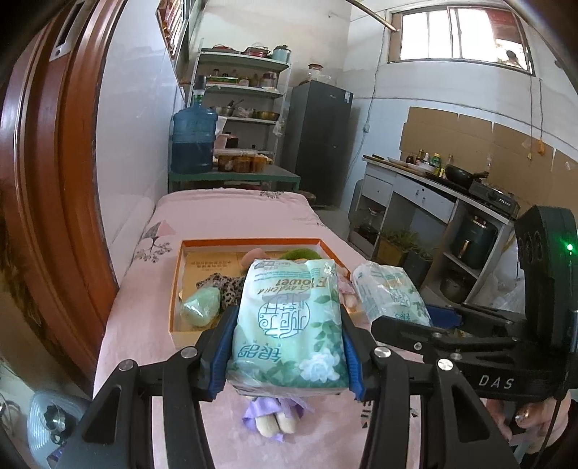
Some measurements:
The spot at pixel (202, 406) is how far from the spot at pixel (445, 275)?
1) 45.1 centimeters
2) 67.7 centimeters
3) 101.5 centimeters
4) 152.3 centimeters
4) 152.3 centimeters
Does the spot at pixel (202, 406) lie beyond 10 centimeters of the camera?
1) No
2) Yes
2) Yes
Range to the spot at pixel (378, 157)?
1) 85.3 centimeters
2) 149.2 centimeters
2) 149.2 centimeters
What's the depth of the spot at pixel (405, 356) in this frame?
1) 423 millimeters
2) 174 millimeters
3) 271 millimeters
3) 271 millimeters
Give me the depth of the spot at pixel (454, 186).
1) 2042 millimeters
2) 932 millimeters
2) 932 millimeters
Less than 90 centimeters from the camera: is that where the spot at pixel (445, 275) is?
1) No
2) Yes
1) No
